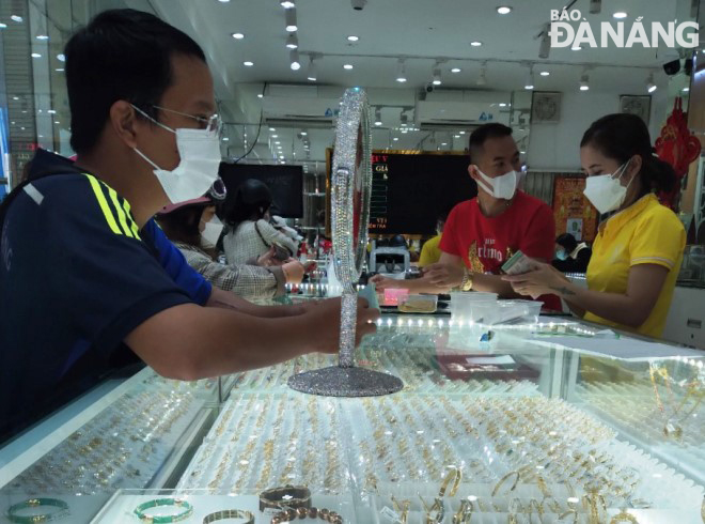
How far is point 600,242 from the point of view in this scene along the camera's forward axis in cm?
219

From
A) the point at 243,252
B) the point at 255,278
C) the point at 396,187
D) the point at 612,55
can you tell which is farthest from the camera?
the point at 612,55

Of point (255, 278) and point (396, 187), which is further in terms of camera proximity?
point (396, 187)

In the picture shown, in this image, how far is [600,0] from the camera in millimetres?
5074

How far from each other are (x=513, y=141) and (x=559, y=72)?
6313 millimetres

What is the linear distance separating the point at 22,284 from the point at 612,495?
2.98 feet

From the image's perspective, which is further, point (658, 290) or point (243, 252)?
point (243, 252)

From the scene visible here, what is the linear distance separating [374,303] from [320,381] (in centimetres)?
22

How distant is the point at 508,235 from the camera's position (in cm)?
258

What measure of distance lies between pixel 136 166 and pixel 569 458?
3.11 ft

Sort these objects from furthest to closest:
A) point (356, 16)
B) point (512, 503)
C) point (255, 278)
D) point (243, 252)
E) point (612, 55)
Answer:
point (612, 55) → point (356, 16) → point (243, 252) → point (255, 278) → point (512, 503)

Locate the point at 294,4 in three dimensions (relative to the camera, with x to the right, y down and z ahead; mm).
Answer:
(-599, -2642, 5504)

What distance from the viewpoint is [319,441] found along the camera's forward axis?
37.3 inches

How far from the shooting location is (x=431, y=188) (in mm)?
5098

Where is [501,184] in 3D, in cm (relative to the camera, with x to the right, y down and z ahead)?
(72, -37, 259)

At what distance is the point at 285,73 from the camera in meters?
8.41

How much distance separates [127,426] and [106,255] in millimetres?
321

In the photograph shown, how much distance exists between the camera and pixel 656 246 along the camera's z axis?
1.85 m

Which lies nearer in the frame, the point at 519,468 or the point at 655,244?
the point at 519,468

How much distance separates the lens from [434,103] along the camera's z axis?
8.18m

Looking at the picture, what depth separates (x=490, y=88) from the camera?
8992mm

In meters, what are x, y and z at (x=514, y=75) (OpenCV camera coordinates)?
(2.48, -2.86, 8.21)

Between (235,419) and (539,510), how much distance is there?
61cm
